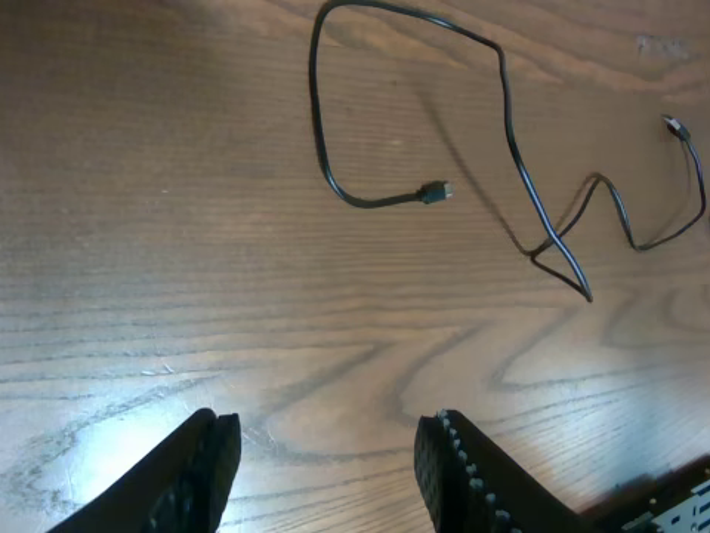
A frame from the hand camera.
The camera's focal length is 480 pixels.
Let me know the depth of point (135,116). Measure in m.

0.224 m

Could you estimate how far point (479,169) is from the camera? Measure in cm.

34.2 cm

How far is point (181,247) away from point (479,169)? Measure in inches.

8.3 in

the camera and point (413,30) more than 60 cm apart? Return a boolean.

false

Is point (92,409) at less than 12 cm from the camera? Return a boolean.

false

